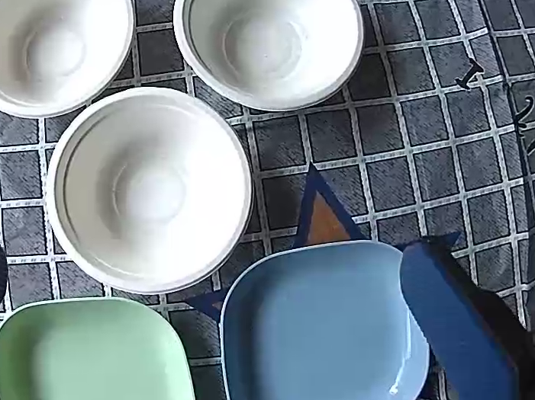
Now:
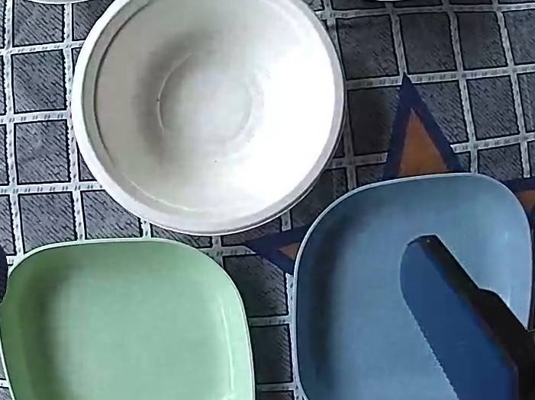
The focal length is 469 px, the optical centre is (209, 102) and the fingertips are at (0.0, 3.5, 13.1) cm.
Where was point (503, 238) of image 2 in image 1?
[401, 290]
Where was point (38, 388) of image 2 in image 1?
out of view
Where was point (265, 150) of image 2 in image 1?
[194, 227]
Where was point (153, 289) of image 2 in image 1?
[114, 338]
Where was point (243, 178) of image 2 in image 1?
[178, 249]
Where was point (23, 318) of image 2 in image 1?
[12, 364]
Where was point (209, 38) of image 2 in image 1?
[150, 144]
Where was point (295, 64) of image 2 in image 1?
[214, 162]
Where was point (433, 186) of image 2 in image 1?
[339, 251]
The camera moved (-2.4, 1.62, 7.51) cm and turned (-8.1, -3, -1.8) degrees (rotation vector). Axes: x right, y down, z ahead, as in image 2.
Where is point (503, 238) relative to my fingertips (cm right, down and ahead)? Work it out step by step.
Same point in image 1: (401, 290)
Lens distortion: too large to triangulate
Depth ≈ 22.6 cm
Right of the camera ≈ 17.1 cm
Down from the camera ≈ 8.0 cm
Offset = (right, down, depth) - fingertips = (17.1, 8.0, 22.6) - (0.0, 3.5, 13.1) = (17.1, 4.5, 9.5) cm
If I closed now, would that point be between the fingertips? no
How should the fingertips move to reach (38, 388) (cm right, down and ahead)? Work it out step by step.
Same point in image 1: out of view, so can't triangulate
Depth ≈ 23.8 cm
Right of the camera ≈ -10.7 cm
Down from the camera ≈ 17.8 cm
Offset = (right, down, depth) - fingertips = (-10.7, 17.8, 23.8) - (0.0, 3.5, 13.1) = (-10.7, 14.3, 10.7) cm
If I closed now, would that point be between the fingertips? no
